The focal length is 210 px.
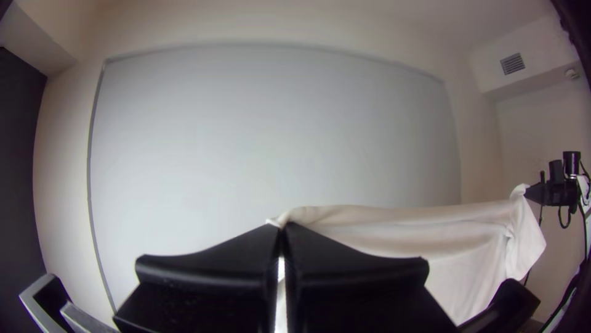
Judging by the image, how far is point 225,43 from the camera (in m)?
0.737

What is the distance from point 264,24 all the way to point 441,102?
3.289ft

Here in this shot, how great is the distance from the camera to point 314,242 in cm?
6.9

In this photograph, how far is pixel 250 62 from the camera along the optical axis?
2.479 ft

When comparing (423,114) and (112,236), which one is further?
(423,114)

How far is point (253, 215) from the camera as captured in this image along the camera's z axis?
0.724 metres

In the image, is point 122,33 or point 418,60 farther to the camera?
point 418,60

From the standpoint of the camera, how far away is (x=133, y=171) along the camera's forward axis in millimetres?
674

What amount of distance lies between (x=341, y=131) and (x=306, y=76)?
0.259 m

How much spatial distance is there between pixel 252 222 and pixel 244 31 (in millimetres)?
758

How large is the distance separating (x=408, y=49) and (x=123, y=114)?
1.390 m

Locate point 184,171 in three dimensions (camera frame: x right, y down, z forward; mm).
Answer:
(-342, 4, 702)

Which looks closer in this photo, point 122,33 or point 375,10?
point 122,33

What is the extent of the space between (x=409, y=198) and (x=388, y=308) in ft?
3.131

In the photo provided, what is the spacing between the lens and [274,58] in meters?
0.769

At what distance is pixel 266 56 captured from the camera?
2.514ft

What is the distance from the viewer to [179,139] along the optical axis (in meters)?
0.707

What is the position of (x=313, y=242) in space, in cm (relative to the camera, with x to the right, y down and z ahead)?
(1.1, 2.5, 7.0)

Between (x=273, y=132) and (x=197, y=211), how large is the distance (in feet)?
1.278

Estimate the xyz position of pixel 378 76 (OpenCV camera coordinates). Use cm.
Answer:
(44.7, -43.2, 83.0)

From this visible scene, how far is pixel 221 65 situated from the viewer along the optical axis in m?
0.740
